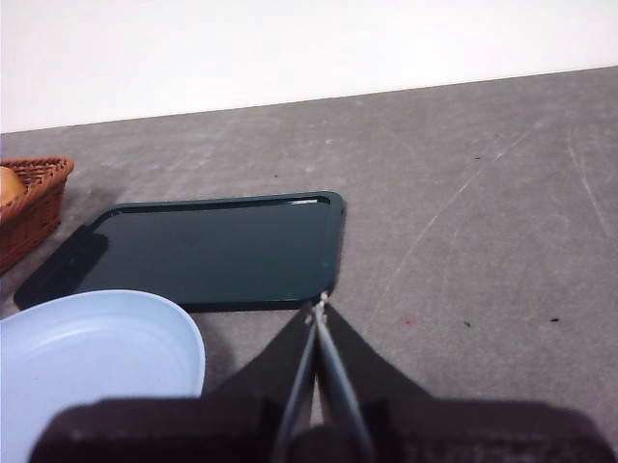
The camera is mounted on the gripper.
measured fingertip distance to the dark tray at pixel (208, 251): 27.3 centimetres
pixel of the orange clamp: can't see any orange clamp
